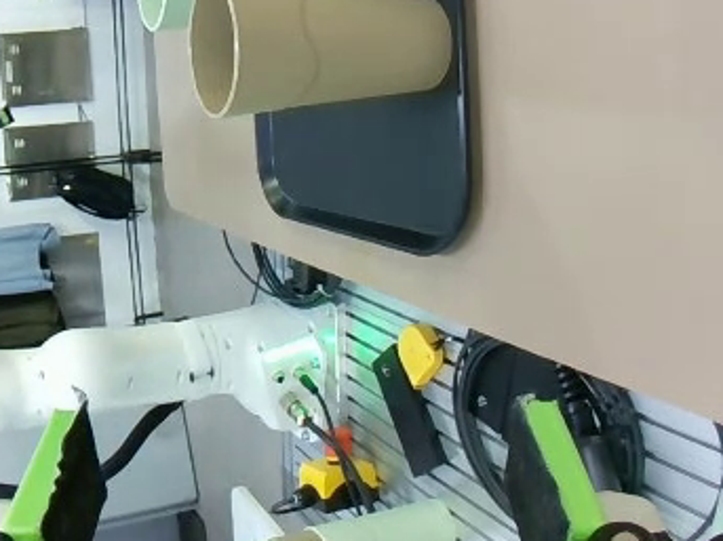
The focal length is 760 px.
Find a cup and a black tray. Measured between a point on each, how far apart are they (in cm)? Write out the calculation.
Cup: pixel (277, 47), depth ≈ 42.7 cm
Black tray: pixel (376, 169), depth ≈ 60.0 cm
Gap across the image ≈ 9.7 cm
Depth gap = 60.0 - 42.7 = 17.3 cm
Total distance = sqrt(gap across the image^2 + depth gap^2) = sqrt(9.7^2 + 17.3^2) = 19.8 cm
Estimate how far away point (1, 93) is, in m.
4.073
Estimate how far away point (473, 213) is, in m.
0.497
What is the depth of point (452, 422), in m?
0.792
